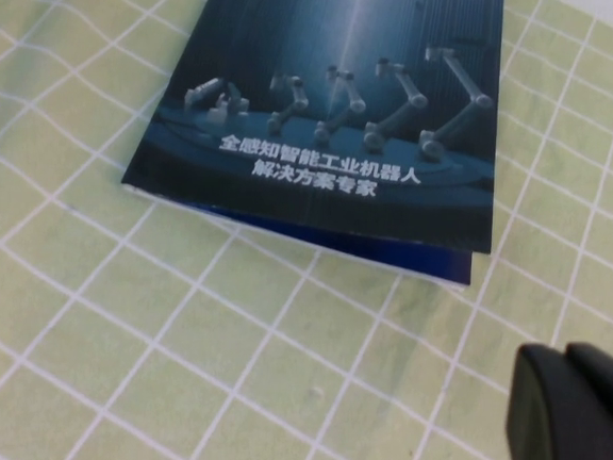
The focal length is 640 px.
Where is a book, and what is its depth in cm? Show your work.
Pixel: (325, 114)
Opposite edges: (188, 44), (496, 123)
Span in the image = √((496 − 188)² + (123 − 44)²) = 318 px
True span ≈ 22.0 cm
Depth = focal length × true span ÷ span in the image = 640 × 22.0 ÷ 318 = 44.3 cm
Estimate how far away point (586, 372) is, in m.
0.102
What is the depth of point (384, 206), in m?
0.398
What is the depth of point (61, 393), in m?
0.316
